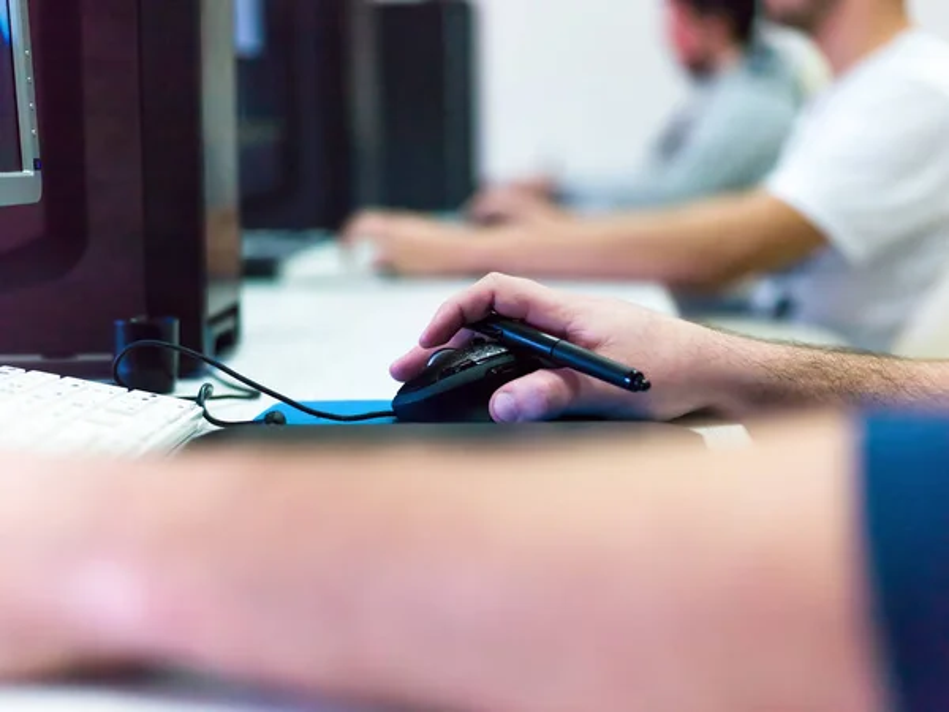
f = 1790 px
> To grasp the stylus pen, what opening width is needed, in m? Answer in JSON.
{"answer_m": 0.014}
